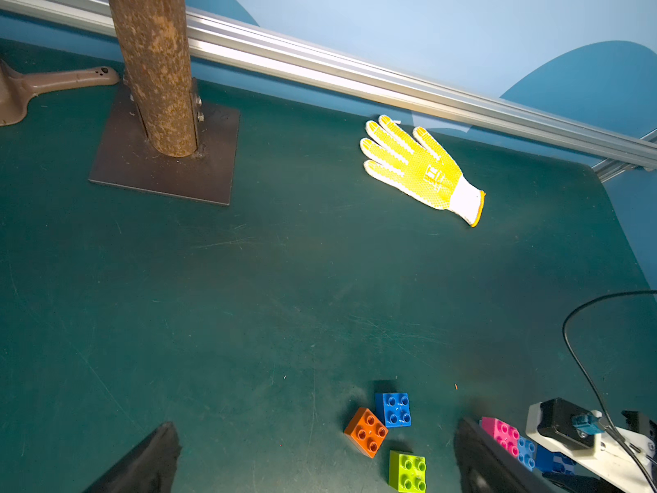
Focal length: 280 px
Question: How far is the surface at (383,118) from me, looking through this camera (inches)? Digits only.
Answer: 18.2

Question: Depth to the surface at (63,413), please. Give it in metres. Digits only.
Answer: 0.214

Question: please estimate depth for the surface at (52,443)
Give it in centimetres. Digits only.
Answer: 20.5

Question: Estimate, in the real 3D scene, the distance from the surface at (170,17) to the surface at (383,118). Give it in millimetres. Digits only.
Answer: 327

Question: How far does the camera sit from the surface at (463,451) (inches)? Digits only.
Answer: 3.2

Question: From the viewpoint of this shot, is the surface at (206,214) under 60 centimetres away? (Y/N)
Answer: Y

